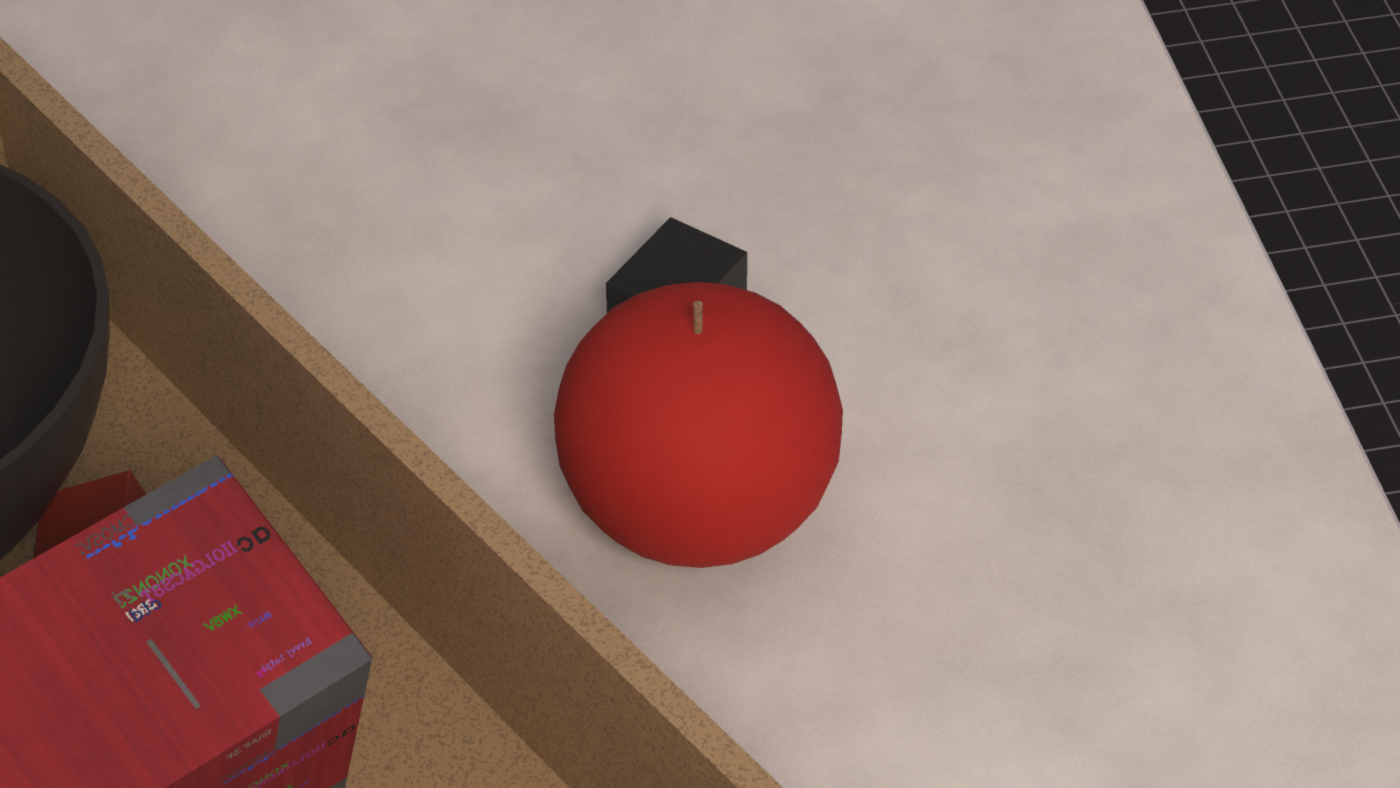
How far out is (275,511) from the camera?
2.775 feet

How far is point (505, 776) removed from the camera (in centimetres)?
78.2

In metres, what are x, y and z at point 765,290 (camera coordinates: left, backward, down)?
(-0.020, -0.911, -0.032)

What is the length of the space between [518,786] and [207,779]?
0.12 m

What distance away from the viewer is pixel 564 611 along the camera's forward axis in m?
0.73

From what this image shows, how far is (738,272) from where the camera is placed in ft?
2.94

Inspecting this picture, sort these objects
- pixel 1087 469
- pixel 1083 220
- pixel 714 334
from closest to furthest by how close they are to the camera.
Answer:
pixel 714 334 → pixel 1087 469 → pixel 1083 220

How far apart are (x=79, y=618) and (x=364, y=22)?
360 millimetres

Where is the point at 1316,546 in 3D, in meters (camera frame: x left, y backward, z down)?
(-0.175, -0.840, 0.043)

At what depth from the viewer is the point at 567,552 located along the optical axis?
83.9 centimetres

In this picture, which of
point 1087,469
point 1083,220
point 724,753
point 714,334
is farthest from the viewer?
point 1083,220

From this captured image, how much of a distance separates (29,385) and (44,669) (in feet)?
0.46

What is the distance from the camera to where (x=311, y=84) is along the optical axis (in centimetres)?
97.8

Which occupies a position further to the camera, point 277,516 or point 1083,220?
point 1083,220

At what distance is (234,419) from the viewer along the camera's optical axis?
2.793 feet

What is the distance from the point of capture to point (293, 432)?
817mm

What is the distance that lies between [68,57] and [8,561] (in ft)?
0.73

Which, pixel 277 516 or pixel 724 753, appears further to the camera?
pixel 277 516

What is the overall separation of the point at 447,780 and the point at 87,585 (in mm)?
131

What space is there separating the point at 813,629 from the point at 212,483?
0.19m

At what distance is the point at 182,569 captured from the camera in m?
0.70

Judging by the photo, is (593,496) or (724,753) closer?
(724,753)

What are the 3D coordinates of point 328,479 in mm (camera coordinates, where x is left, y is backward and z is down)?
(102, -813, 23)
